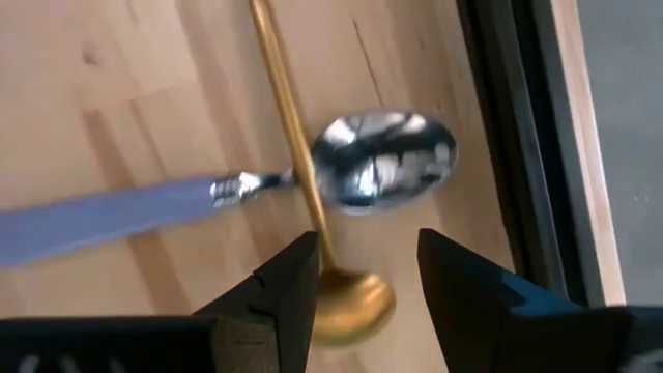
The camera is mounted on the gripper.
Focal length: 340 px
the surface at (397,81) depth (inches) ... 5.0
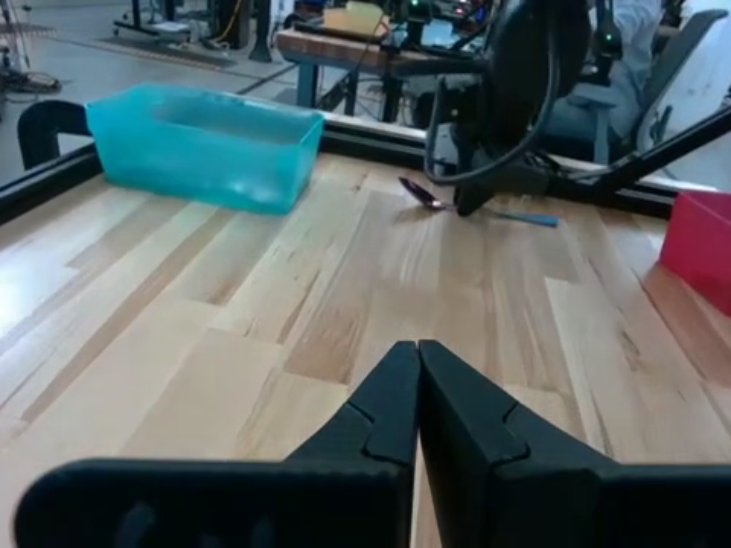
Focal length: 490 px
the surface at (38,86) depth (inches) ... 126.8
